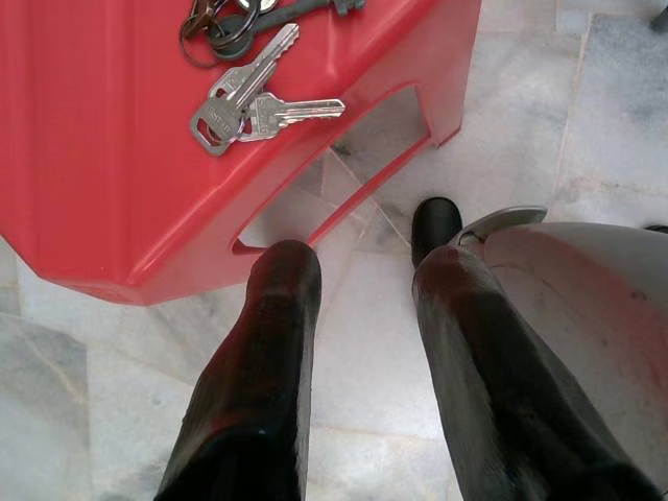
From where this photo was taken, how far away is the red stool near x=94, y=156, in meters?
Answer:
0.196 m
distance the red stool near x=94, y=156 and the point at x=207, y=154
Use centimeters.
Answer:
5.6 cm
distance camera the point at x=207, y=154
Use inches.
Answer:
7.4 in
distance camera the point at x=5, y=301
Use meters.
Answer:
0.751 m
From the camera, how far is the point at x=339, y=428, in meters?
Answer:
0.687 m
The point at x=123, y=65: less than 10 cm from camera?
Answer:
no
